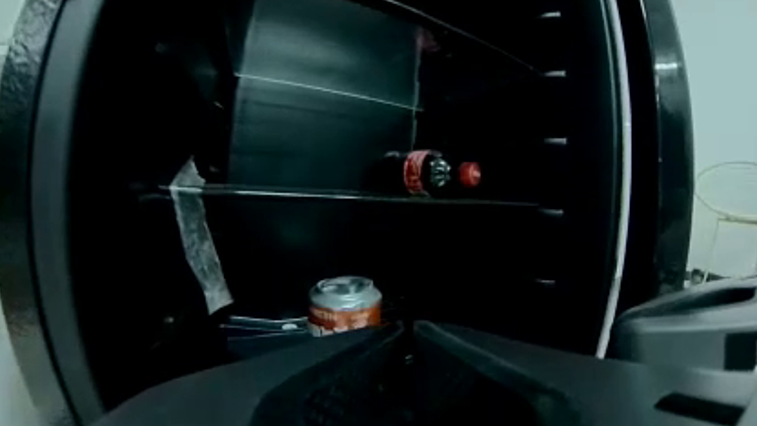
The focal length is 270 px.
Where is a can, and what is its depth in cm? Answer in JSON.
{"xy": [344, 306], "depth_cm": 20.9}
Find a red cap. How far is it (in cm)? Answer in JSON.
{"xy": [472, 173], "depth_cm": 31.9}
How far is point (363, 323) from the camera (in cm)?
21.0
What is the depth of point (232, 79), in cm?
30.3
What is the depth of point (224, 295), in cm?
14.4
